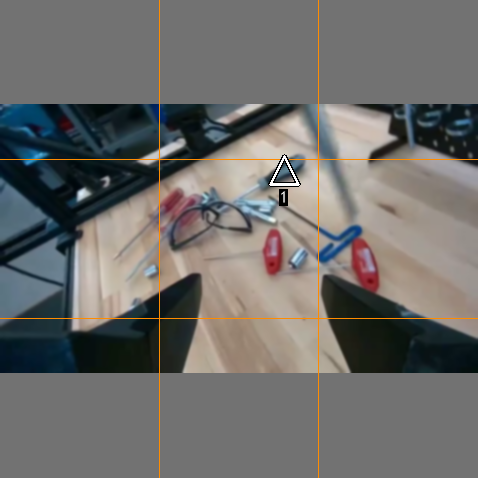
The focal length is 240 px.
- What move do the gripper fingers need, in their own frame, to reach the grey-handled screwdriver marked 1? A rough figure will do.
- Move 71 millimeters to the right, 18 millimeters up and 370 millimeters forward.
